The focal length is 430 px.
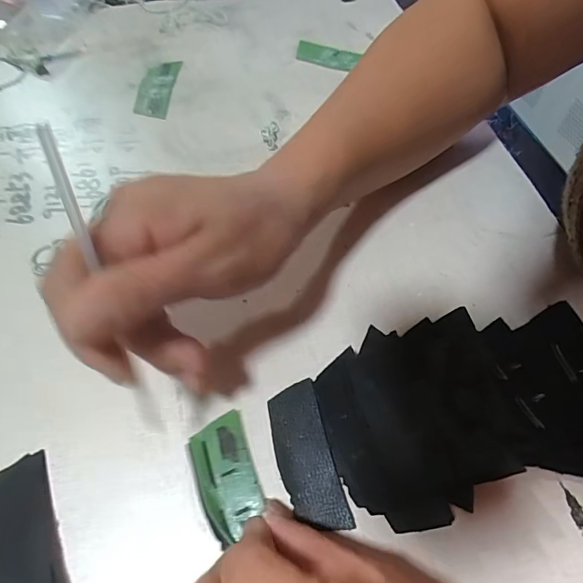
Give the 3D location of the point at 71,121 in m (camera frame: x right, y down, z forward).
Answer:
(-0.175, -0.135, 0.341)

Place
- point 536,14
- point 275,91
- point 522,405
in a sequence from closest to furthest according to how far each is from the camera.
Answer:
1. point 522,405
2. point 536,14
3. point 275,91

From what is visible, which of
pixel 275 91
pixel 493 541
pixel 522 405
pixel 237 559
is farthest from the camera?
pixel 275 91

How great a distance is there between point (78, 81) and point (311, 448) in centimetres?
35.4

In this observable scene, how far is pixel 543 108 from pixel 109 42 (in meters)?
0.391

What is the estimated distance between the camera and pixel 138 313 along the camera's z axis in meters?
0.154

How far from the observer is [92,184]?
1.022ft

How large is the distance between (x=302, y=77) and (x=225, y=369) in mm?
268

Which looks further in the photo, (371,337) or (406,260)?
(406,260)

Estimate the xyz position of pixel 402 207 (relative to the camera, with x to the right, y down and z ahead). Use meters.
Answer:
(0.077, -0.058, 0.295)

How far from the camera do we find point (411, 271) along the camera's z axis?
0.880 feet

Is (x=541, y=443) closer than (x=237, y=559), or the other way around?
(x=237, y=559)

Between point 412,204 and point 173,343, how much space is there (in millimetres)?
195

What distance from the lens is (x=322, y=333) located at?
248 mm

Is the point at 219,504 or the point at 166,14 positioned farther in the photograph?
the point at 166,14

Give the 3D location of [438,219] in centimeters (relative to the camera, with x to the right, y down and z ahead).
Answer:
(10.0, -4.9, 29.1)

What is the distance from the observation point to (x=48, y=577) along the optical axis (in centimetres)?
18.4

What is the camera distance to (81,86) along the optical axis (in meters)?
0.360

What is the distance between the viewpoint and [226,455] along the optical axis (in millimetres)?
210

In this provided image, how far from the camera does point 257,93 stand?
35.9cm

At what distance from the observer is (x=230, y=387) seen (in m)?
0.233

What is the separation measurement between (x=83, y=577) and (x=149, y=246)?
0.152 m

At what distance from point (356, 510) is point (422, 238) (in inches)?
6.66
